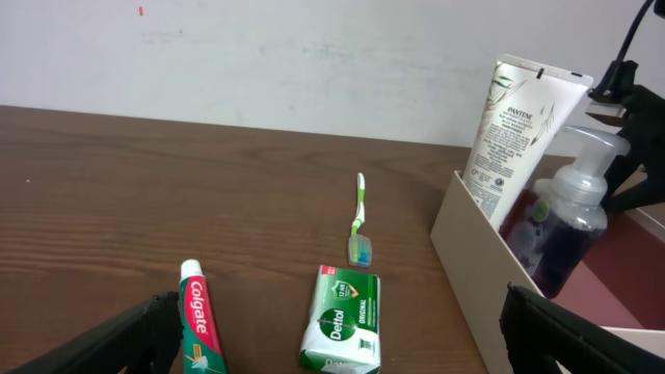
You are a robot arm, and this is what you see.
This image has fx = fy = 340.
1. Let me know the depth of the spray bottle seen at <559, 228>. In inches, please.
12.0
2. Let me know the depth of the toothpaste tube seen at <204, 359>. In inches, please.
9.0
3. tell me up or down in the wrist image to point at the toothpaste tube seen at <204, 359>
down
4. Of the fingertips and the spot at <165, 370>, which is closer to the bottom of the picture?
the spot at <165, 370>
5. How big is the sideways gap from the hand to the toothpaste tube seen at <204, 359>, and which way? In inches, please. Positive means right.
-3.5
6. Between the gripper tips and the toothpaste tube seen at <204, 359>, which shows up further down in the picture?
the toothpaste tube seen at <204, 359>
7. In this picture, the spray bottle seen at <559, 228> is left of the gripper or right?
right
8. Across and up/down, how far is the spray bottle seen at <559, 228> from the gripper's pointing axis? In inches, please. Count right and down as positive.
[8.0, 3.7]
